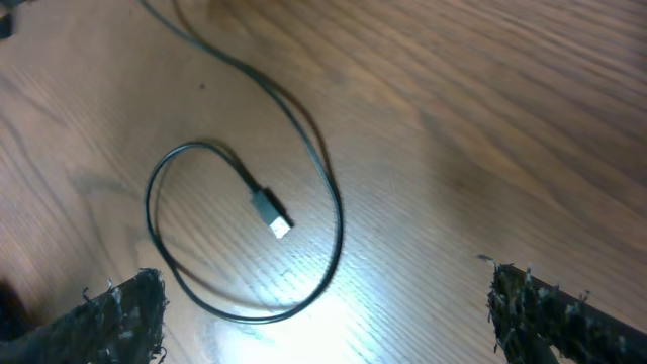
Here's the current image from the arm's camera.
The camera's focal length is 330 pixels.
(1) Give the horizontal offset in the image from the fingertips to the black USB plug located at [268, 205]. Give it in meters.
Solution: left: 0.042 m
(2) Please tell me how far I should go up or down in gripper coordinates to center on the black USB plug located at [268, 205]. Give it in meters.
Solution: down: 0.053 m
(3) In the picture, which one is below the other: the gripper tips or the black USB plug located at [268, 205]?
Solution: the gripper tips
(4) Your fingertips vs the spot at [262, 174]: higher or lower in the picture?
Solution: lower
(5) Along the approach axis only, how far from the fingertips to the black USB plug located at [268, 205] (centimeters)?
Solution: 15.3 cm
